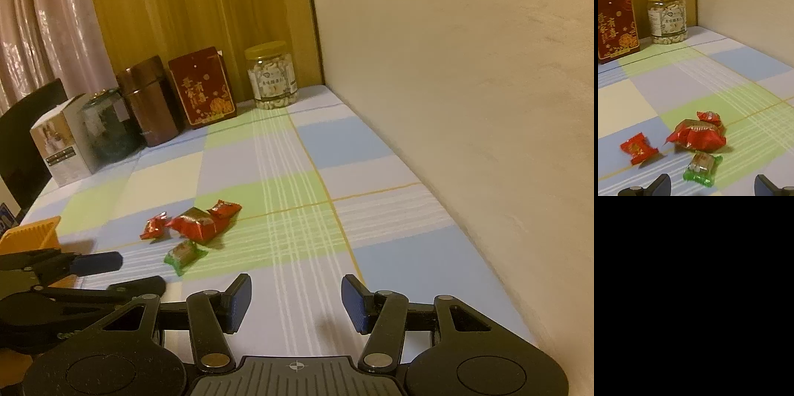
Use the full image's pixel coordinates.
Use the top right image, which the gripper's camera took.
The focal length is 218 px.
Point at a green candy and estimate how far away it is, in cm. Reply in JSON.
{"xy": [702, 166], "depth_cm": 21.9}
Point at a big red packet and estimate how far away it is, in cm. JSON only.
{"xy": [697, 137], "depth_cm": 23.6}
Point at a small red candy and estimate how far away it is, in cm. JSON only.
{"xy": [638, 148], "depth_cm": 23.4}
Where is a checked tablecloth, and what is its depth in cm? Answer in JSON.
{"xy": [609, 104], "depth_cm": 33.1}
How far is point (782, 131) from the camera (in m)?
0.28
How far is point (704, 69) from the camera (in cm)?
41.2
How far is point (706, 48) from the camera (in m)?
0.49
